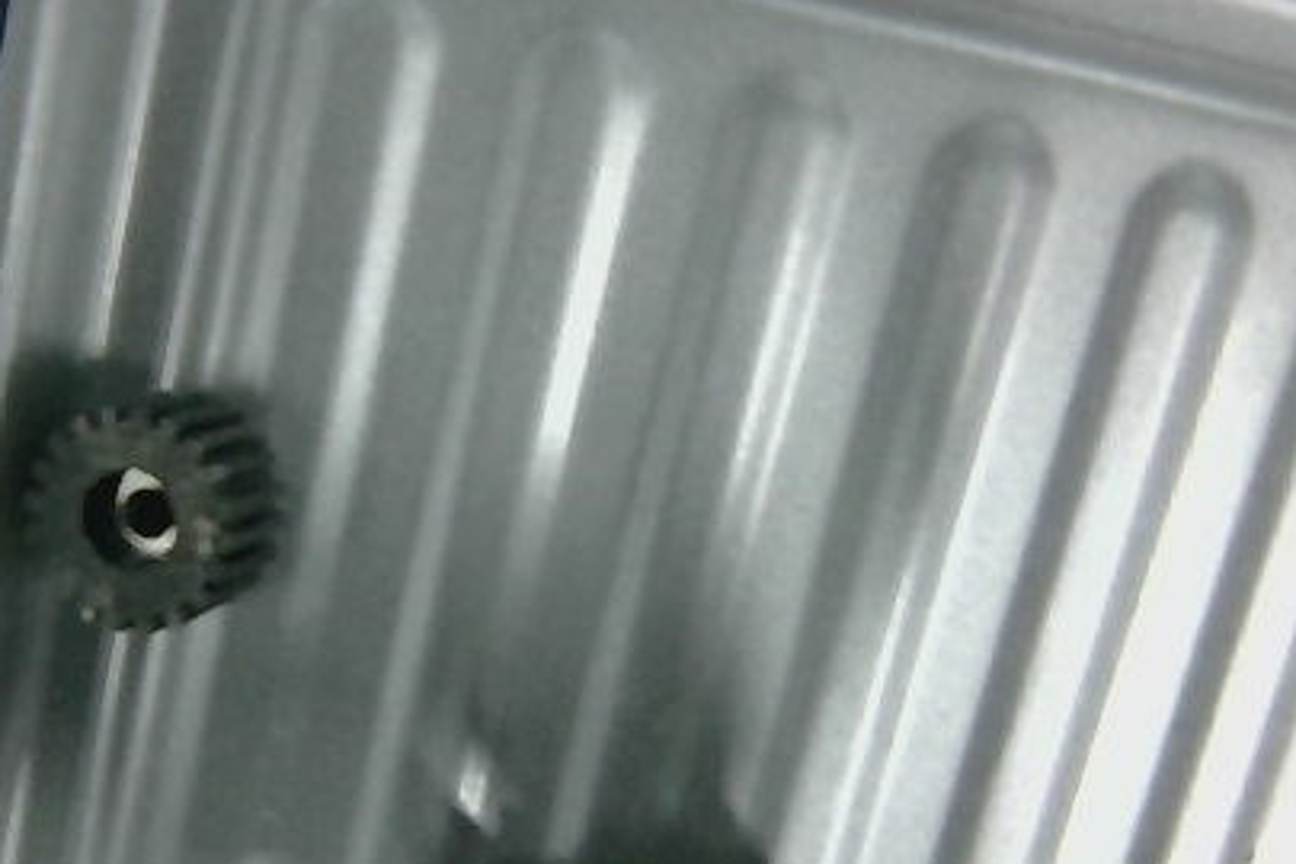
Query: What's the minimum gripper opening that fits around the small dark bearing gear at [155, 497]?
A) 2.2 cm
B) 3.4 cm
Result: A)
